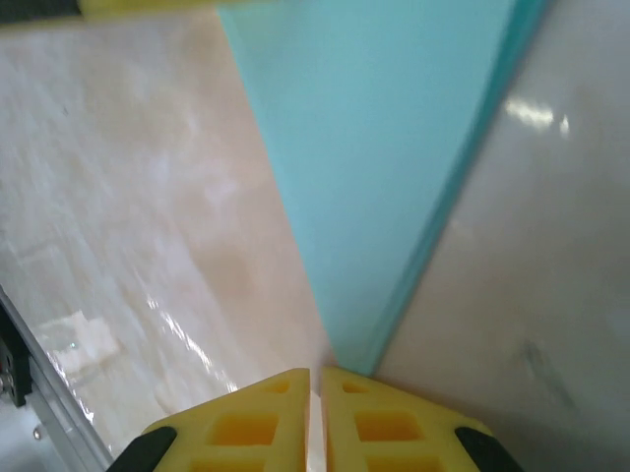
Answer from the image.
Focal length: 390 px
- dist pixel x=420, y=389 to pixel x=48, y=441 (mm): 334
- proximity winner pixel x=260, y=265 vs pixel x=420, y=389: pixel x=420, y=389
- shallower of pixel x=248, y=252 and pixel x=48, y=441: pixel x=248, y=252
